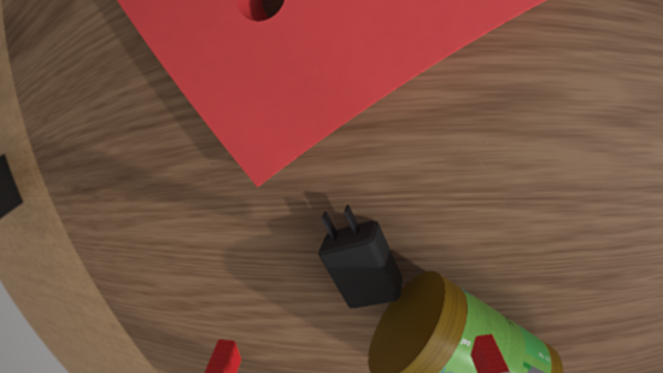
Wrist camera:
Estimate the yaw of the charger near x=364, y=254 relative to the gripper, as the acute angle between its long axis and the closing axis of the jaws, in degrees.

67

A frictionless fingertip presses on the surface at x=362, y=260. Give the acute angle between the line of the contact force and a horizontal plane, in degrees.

90

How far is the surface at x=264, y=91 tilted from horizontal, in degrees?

0

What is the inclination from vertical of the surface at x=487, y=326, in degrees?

11

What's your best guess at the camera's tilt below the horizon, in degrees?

61

